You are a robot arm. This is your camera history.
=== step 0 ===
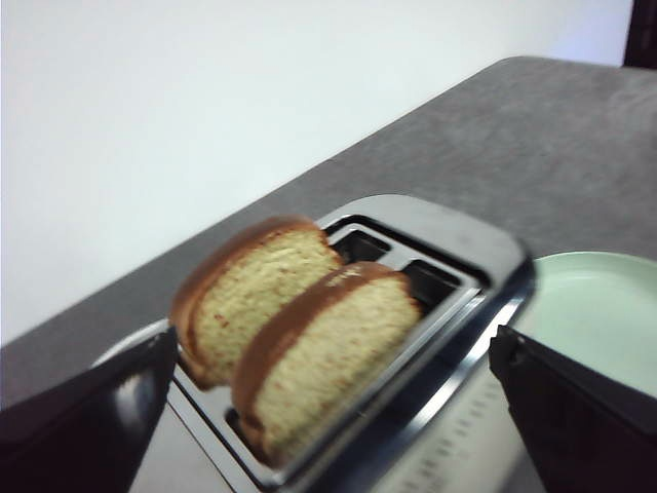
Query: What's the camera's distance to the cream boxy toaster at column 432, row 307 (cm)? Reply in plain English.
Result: 26.2 centimetres.
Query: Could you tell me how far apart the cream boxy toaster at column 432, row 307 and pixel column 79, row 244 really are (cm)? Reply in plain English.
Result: Straight line: 51.1 centimetres.
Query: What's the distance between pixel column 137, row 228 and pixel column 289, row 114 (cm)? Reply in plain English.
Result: ~28.2 centimetres
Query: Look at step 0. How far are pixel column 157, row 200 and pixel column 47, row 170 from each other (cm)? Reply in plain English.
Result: About 13.3 centimetres, straight-line.
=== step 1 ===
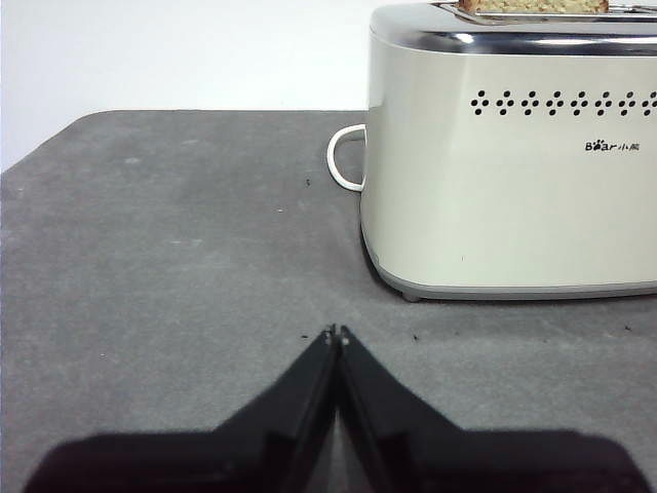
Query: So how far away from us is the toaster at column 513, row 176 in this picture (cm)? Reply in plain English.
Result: Maybe 27.6 centimetres.
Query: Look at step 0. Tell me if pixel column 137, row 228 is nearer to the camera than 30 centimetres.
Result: No.
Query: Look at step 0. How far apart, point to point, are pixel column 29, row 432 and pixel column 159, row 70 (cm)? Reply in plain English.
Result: I'd say 59.3 centimetres.
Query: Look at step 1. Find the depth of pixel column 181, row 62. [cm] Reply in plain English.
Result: Maybe 70.3 centimetres.
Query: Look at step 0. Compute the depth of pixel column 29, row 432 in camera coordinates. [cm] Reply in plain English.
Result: That's 7.8 centimetres.
